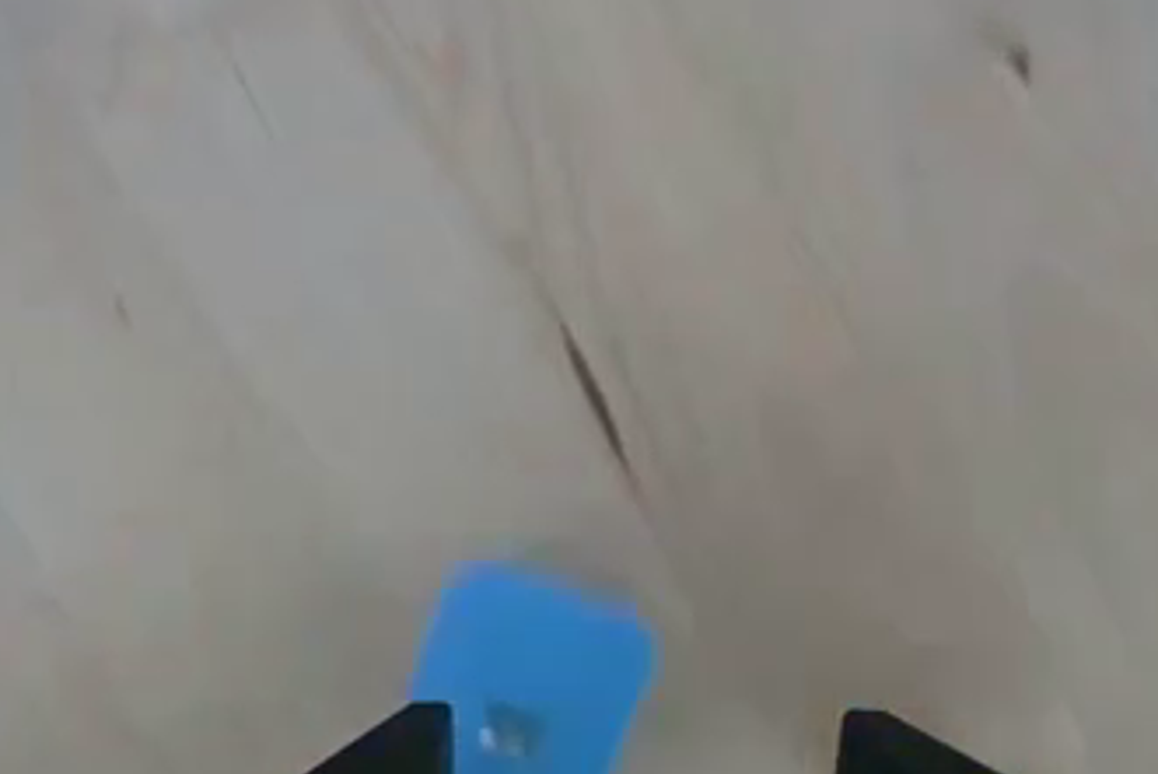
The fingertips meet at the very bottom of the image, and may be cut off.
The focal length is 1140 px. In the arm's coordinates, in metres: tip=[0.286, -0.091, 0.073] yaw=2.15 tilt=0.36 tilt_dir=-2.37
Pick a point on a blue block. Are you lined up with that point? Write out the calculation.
Blue block: at (537, 663)
Spot straight below the gripper: (635, 708)
Offset right in the picture ~ -0.012 m
Offset up in the picture ~ 0.005 m
Picture right, in the arm's axes = (cos(yaw), sin(yaw)) = (cos(2.15), sin(2.15)) = (-0.547, 0.837)
Picture up, in the arm's axes = (-sin(yaw), cos(yaw)) = (-0.837, -0.547)
Move = offset right * picture right + offset up * picture up = -0.012 * (-0.547, 0.837) + 0.005 * (-0.837, -0.547) = (0.002, -0.013) m
Target = tip + move = (0.286, -0.091) + (0.002, -0.013) = (0.288, -0.104) m
Distance to move = sqrt(0.002**2 + (-0.013)**2) = 0.013 m
Lined up (within 0.02 m)? 0.013 < 0.02, so yes
